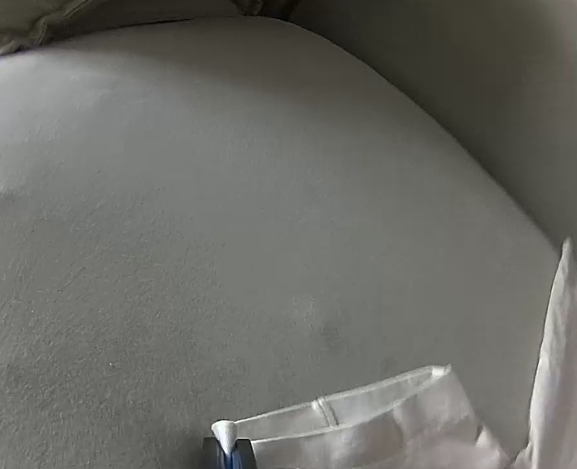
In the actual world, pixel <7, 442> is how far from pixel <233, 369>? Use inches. Estimated: 3.7 inches.
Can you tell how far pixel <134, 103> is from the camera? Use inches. The depth is 11.0 inches.
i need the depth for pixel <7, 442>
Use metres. Around 0.122 metres.
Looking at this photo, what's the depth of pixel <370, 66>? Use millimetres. Depth: 555 millimetres.
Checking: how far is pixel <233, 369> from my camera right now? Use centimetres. It's 18.6 centimetres away.
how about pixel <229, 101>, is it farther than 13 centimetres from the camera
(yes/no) yes
